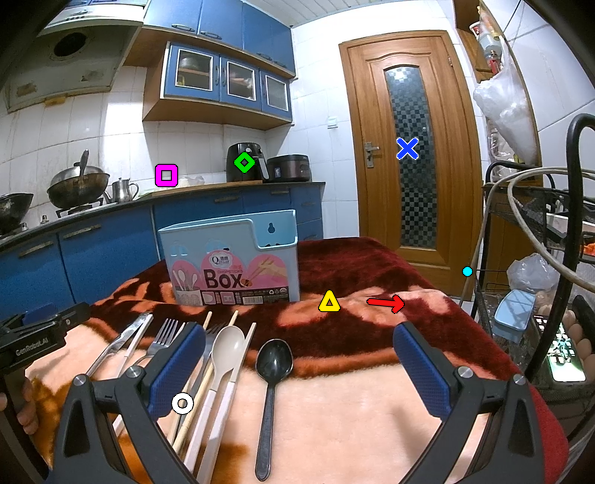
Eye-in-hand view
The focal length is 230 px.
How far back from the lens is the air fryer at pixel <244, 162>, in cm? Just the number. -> 126.6
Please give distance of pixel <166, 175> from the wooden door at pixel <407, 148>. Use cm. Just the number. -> 151.4
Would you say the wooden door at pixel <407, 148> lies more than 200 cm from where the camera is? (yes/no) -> No.
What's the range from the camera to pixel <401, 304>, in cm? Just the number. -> 24.5
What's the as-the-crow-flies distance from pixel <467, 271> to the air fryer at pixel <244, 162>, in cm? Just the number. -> 157.0
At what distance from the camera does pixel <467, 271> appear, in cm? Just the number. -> 119.3
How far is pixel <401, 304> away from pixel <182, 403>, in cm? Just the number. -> 24.3
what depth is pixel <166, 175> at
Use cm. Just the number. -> 114.6
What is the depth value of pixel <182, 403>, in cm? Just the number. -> 12.7
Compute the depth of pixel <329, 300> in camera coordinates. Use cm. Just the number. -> 27.2
